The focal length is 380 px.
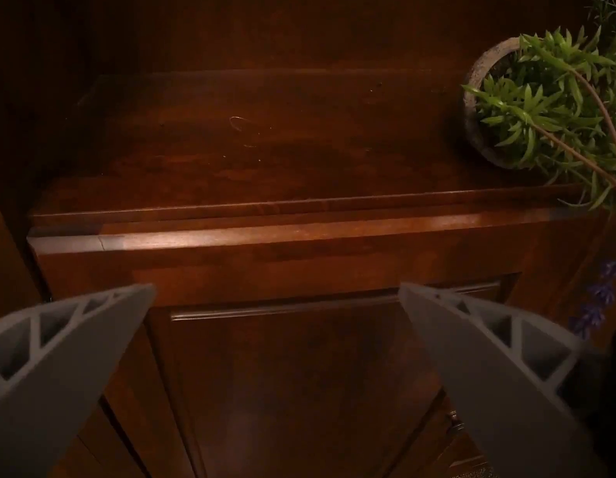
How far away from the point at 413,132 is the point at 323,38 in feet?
0.651

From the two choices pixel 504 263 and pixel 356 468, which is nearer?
pixel 504 263

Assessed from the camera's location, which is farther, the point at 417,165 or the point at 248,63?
the point at 248,63

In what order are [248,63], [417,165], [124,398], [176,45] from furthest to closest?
[248,63]
[176,45]
[124,398]
[417,165]

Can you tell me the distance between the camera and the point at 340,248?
0.242m

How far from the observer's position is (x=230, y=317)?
10.63 inches

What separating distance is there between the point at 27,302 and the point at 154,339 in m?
0.091

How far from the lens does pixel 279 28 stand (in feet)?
1.361

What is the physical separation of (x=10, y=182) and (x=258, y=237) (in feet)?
0.497

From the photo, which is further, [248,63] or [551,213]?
[248,63]

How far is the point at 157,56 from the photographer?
404 mm

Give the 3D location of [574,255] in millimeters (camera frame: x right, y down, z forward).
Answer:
(224, 17, 308)

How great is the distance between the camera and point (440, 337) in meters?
0.097

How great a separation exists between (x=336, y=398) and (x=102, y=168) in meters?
0.304

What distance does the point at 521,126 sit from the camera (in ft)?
0.667

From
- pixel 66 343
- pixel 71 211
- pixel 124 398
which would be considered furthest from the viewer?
pixel 124 398

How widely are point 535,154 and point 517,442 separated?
204 millimetres

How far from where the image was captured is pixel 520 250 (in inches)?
11.21

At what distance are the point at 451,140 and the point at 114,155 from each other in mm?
279

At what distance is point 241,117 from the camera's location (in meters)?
0.329

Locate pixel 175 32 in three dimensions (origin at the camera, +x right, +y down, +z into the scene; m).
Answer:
(-0.152, -0.237, 0.391)

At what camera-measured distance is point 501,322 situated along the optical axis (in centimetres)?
8.7

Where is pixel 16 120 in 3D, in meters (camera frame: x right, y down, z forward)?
(-0.184, -0.071, 0.203)
